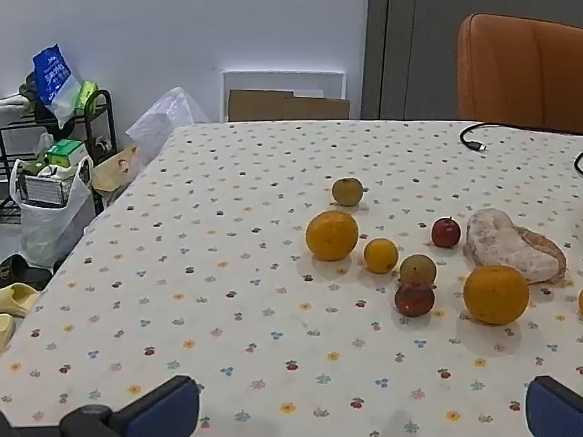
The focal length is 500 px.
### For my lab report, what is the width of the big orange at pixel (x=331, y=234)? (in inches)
1.5 in wide.

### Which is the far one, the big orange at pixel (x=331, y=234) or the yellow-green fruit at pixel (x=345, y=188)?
Farther: the yellow-green fruit

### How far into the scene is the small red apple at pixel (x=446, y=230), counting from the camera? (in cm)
Its depth is about 39.9 cm.

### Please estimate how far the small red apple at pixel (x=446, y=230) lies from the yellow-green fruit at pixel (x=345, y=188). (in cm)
approx 10.3 cm

